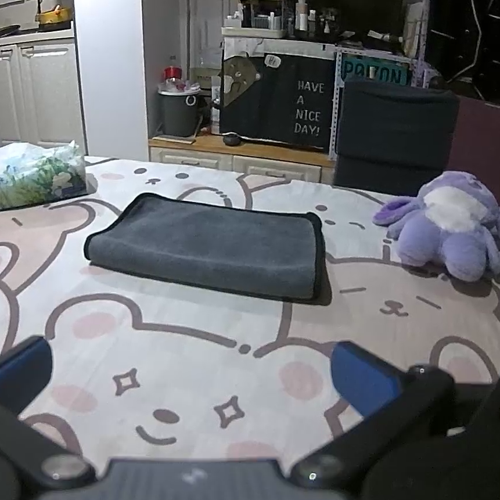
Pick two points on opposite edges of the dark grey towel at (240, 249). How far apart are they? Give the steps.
Physical size ≈ 30.7 cm
Edges: (101, 231), (324, 260)
Size in pixels = √((324 - 101)² + (260 - 231)²) = 225 px
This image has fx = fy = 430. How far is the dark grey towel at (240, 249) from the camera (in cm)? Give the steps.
Distance from the camera = focal length · physical size / size in pixels = 430 · 30.7 / 225 = 58.7 cm
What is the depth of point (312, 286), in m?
0.48
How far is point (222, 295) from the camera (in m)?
0.51
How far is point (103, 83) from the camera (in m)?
2.37
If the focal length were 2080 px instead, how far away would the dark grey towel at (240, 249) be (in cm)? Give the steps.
Distance from the camera = focal length · physical size / size in pixels = 2080 · 30.7 / 225 = 283.8 cm
